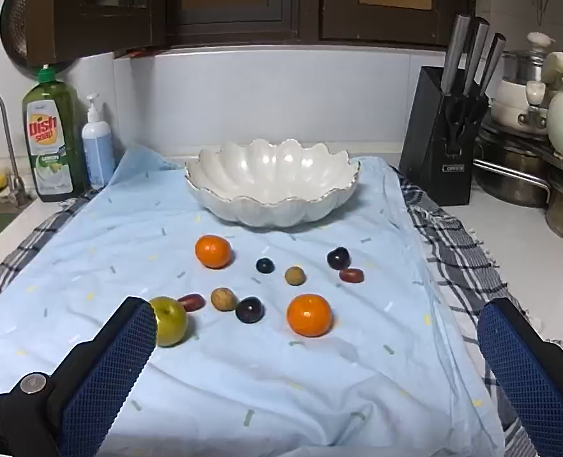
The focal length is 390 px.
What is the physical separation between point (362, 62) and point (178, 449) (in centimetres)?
69.5

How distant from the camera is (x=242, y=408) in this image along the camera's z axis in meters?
0.299

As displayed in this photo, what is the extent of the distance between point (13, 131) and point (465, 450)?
3.138ft

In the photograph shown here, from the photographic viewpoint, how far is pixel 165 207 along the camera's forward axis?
2.126 feet

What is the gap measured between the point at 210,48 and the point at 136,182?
11.75 inches

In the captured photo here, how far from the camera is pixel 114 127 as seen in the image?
733 millimetres

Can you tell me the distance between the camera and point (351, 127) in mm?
763

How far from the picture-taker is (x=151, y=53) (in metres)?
0.681

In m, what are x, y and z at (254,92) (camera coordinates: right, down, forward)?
(-0.055, -0.258, 0.719)

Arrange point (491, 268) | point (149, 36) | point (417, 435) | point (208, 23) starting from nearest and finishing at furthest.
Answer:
1. point (417, 435)
2. point (491, 268)
3. point (149, 36)
4. point (208, 23)

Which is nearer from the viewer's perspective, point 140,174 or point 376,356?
point 376,356

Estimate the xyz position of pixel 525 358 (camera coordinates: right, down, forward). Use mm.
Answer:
(58, 34, 79)

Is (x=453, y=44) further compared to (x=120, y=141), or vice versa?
(x=120, y=141)

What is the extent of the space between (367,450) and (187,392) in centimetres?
15.5

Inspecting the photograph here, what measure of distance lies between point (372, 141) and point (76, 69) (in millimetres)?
628

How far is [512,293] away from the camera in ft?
1.369

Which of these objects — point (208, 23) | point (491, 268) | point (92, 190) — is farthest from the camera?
point (208, 23)

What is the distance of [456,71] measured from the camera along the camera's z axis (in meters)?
0.511

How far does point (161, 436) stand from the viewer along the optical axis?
0.901ft

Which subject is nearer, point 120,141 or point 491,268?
point 491,268

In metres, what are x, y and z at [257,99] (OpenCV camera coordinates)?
(-0.048, -0.246, 0.725)

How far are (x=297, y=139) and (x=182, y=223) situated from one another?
1.011 feet

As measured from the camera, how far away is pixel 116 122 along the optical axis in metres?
0.729
